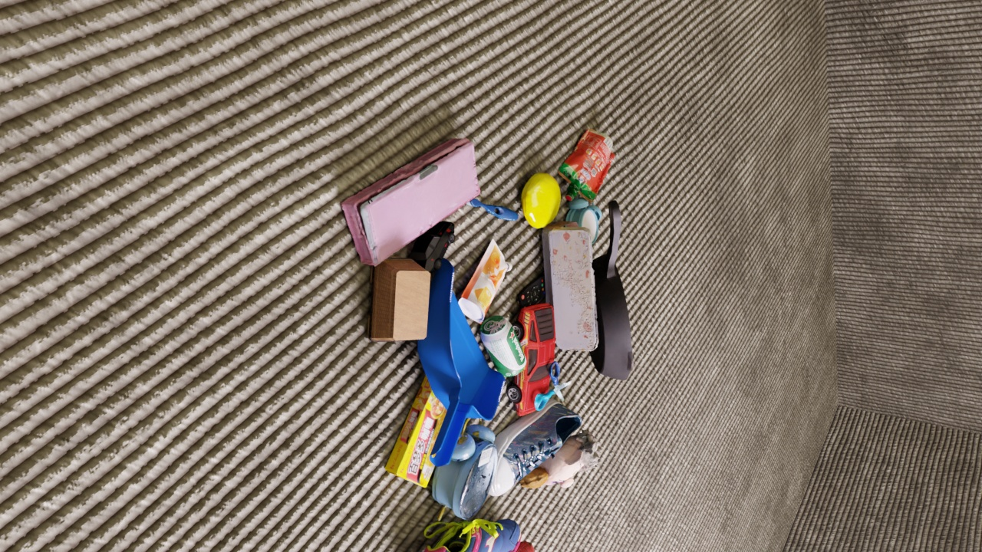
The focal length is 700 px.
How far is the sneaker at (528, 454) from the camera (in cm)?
120.5
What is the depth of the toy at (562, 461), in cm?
126.7
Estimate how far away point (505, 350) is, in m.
1.099
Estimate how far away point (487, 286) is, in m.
1.075
